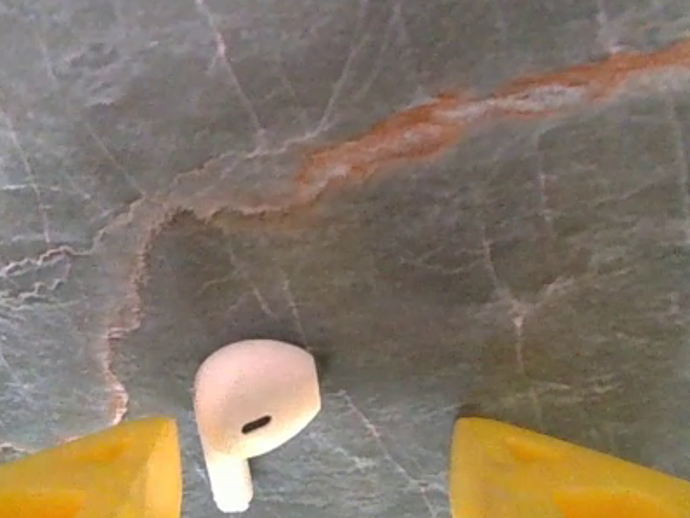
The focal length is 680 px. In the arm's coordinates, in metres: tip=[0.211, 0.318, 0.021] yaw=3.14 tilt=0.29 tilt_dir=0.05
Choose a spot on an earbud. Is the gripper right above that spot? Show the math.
Earbud: at (259, 397)
Going straight down, the gripper lands at: (324, 427)
Error right in the picture ≈ -0.007 m
Error up in the picture ≈ 0.010 m
Picture right, in the arm's axes = (cos(yaw), sin(yaw)) = (cos(3.14), sin(3.14)) = (-1.000, 0.002)
Picture up, in the arm's axes = (-sin(yaw), cos(yaw)) = (-0.002, -1.000)
Move = error right × picture right + error up × picture up = -0.007 × (-1.000, 0.002) + 0.010 × (-0.002, -1.000) = (0.007, -0.010) m
Target = tip + move = (0.211, 0.318) + (0.007, -0.010) = (0.218, 0.308) m
Distance to move = √(0.007² + (-0.010)²) = 0.012 m
Lined up (within 0.02 m)? 0.012 < 0.02, so yes
